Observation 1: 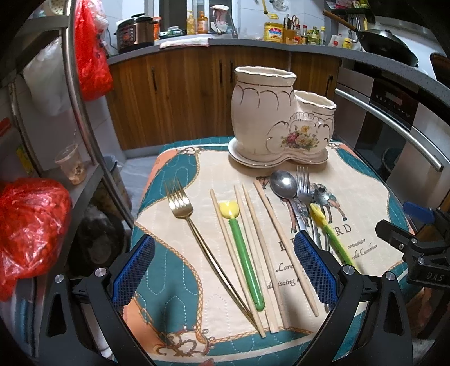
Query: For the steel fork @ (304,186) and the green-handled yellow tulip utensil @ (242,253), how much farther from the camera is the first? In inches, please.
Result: 2.9
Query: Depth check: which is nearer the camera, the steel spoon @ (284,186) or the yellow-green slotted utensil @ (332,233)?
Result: yellow-green slotted utensil
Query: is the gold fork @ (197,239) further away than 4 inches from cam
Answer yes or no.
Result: Yes
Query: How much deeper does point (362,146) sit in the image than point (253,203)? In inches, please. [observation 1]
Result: 9.8
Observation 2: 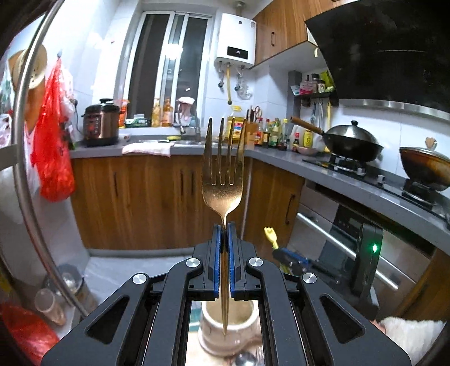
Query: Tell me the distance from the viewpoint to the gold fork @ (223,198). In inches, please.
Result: 5.2
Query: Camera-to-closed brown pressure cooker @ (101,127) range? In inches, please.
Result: 31.9
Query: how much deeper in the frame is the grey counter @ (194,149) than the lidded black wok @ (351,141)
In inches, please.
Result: 13.5
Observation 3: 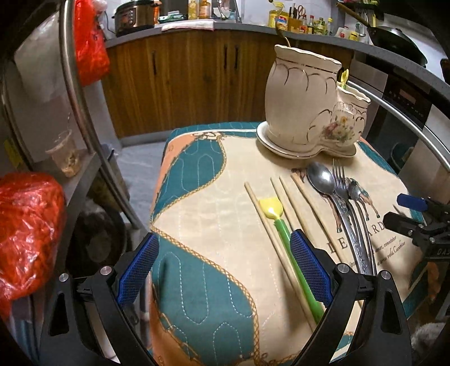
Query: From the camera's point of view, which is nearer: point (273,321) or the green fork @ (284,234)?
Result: point (273,321)
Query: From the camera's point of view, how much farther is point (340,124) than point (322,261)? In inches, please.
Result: 4.5
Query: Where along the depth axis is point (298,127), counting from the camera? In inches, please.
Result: 7.3
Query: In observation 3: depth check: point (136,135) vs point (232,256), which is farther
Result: point (136,135)
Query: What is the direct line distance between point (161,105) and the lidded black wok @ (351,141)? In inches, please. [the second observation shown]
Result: 58.5
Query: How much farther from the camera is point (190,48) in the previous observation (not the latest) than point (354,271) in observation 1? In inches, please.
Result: 49.2
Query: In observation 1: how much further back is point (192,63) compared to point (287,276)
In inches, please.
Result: 25.7
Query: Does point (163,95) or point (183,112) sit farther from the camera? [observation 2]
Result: point (163,95)
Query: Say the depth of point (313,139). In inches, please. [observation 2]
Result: 47.6
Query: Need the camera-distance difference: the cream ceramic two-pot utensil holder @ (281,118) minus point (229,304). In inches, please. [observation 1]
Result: 2.7
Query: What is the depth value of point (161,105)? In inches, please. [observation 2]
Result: 54.6
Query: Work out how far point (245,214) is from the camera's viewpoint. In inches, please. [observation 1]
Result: 8.2
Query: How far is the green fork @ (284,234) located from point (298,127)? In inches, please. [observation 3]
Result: 4.9
